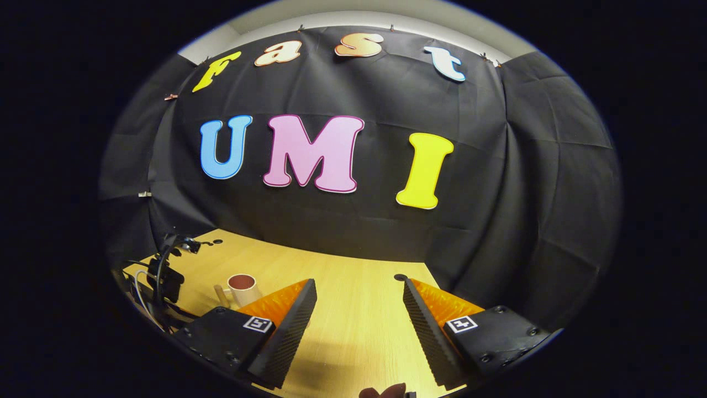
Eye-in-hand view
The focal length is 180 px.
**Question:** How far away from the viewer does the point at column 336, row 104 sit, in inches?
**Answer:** 21.8in

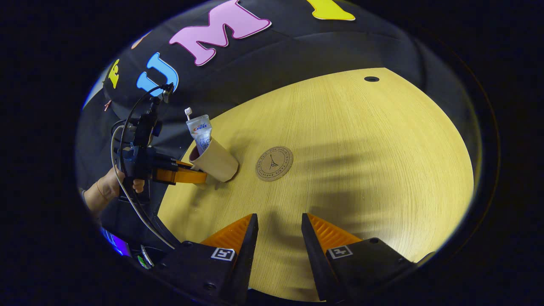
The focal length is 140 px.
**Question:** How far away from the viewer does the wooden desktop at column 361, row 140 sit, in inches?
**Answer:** 8.4in

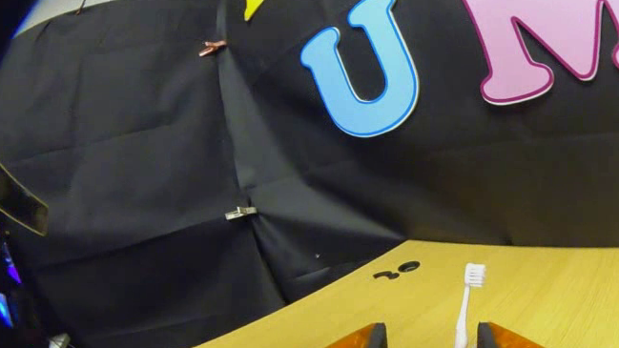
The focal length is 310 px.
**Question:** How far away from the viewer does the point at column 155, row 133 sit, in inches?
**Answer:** 38.3in

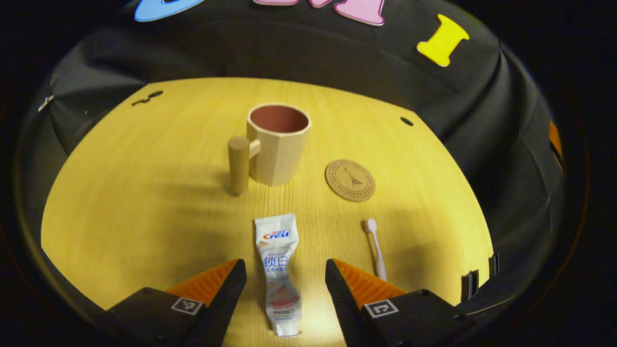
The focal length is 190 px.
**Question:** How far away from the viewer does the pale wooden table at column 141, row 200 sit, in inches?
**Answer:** 7.3in

